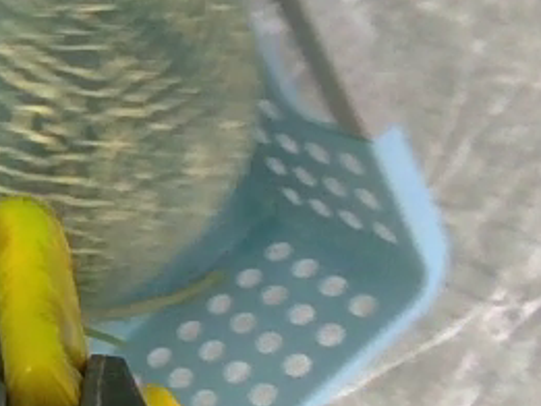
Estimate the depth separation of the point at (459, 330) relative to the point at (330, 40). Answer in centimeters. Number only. 20.3
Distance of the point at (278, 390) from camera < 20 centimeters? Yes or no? no
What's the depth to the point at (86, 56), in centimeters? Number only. 18.0
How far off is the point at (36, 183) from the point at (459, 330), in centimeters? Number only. 31.1
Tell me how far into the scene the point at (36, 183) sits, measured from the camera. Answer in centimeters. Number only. 17.8
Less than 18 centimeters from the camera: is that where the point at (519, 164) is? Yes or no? no
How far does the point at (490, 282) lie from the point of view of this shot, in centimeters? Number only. 45.2
